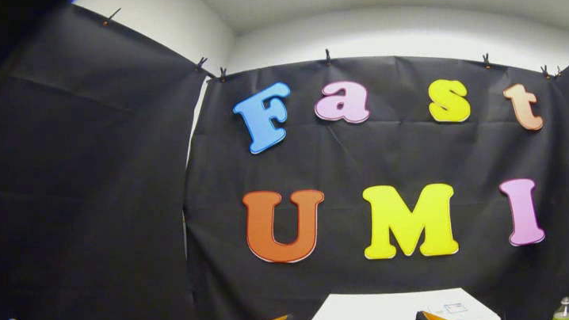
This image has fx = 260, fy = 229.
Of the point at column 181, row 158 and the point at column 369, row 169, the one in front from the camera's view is the point at column 369, row 169.
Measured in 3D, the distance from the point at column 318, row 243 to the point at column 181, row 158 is 69.1 cm.
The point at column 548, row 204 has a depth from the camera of 57.2 cm.
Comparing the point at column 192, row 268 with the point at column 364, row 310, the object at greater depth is the point at column 192, row 268.
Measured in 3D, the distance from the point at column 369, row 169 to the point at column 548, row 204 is 78.2 cm.
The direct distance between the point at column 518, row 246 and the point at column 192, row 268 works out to 129.1 cm.
